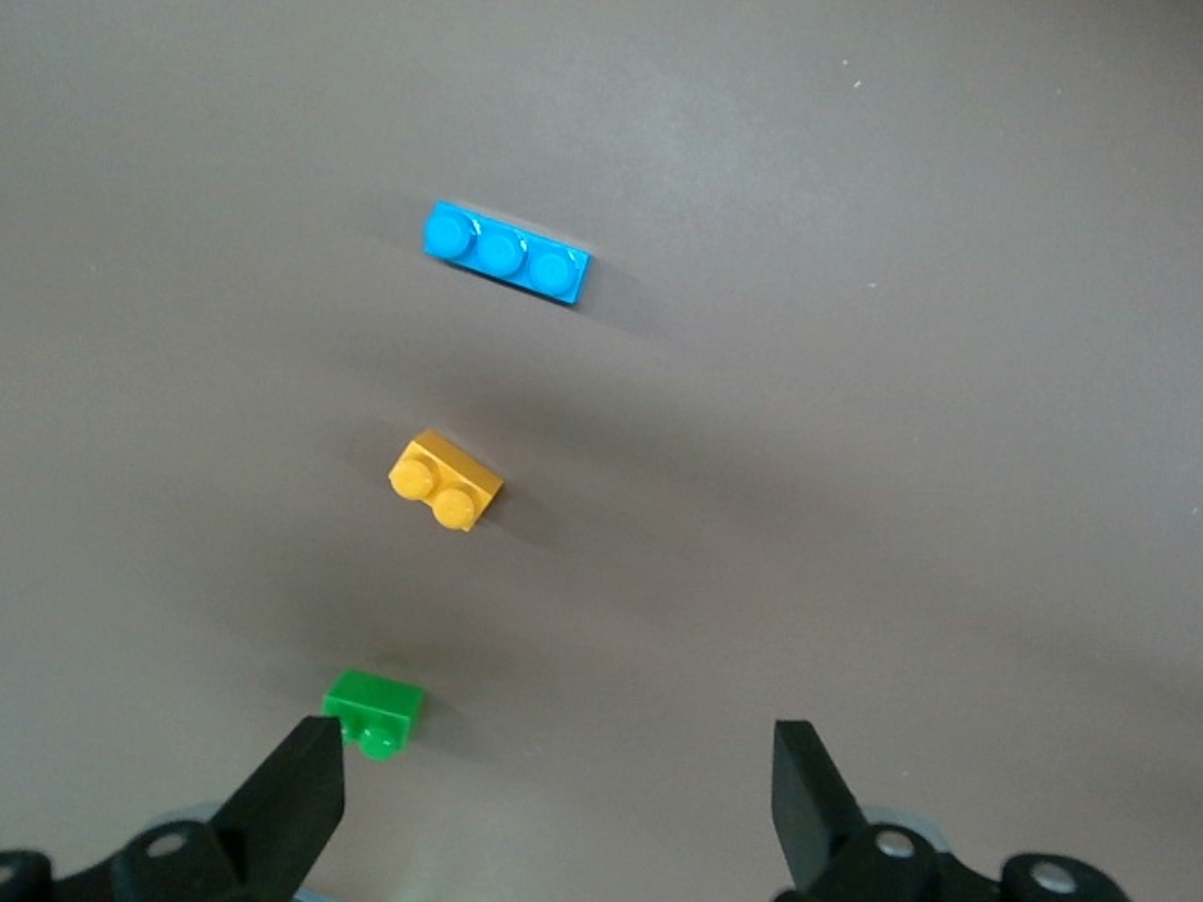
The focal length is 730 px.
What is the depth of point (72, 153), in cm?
45.9
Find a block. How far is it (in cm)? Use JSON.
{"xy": [444, 483], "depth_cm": 46.3}
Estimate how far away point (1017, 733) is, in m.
0.534
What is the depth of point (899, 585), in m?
0.508
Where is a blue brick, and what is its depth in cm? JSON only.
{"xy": [508, 252], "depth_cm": 41.0}
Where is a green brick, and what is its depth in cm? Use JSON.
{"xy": [374, 709], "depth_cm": 51.8}
